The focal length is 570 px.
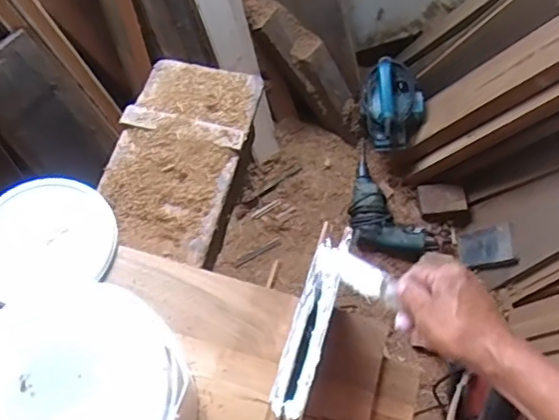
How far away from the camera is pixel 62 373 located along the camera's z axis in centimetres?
54.8

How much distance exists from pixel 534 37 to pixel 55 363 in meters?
1.05

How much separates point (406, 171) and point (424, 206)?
0.10 meters

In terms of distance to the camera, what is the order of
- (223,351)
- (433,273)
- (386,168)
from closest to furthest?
1. (433,273)
2. (223,351)
3. (386,168)

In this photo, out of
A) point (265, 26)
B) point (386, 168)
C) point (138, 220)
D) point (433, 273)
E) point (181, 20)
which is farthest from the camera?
point (386, 168)

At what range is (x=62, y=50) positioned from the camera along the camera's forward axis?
1046 millimetres

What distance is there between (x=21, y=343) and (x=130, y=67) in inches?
30.40

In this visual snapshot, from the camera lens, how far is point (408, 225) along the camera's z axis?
1388 millimetres

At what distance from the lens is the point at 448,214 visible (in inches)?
55.20

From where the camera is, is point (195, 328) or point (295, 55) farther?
point (295, 55)

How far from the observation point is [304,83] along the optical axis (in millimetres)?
1369

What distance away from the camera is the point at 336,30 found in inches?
53.07

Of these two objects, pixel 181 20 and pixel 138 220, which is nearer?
pixel 138 220

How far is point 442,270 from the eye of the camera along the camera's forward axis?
538 millimetres

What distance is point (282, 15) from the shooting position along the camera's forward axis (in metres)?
1.31

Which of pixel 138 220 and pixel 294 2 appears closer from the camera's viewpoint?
pixel 138 220

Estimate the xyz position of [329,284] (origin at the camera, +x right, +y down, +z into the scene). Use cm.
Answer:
(5.3, 7.8, 59.7)

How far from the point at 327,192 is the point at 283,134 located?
18.7cm

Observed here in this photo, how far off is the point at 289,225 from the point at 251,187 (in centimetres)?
13.4

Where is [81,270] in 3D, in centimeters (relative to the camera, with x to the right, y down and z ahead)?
(-24.2, 7.4, 69.8)

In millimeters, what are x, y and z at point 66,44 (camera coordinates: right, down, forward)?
(-391, -303, 1049)

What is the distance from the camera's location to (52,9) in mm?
1148

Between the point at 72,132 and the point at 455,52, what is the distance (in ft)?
2.74
